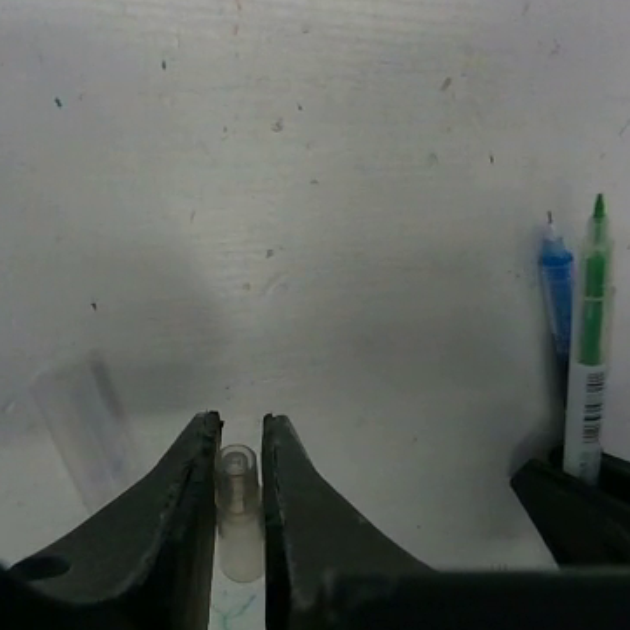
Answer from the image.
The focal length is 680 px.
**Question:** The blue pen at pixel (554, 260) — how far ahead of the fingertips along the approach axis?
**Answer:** Around 5.8 cm to go.

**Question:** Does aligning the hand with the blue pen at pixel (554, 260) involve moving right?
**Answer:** yes

